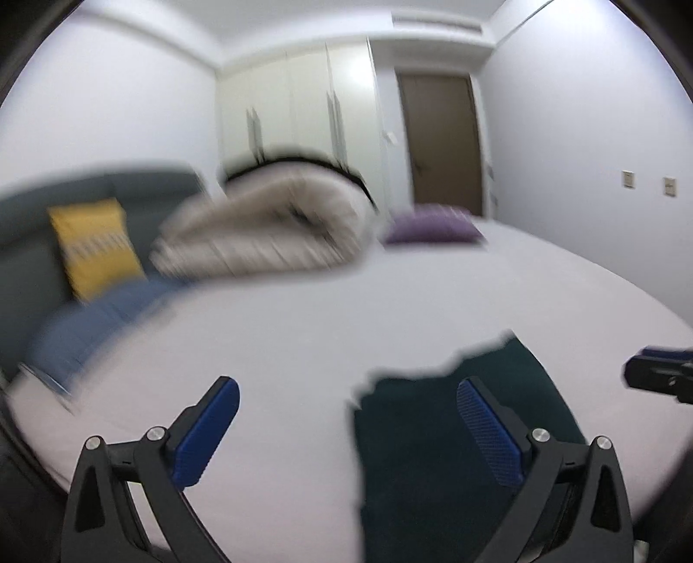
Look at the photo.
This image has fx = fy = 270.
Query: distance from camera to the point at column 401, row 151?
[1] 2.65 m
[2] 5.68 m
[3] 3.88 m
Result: 1
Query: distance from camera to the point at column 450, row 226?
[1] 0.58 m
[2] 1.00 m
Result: 2
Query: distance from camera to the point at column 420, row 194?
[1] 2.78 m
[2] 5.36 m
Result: 1
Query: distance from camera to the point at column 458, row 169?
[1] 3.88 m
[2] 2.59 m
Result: 2
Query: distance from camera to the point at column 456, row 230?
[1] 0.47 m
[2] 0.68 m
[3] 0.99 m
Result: 3
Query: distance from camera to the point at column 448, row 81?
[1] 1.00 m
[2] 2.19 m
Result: 2
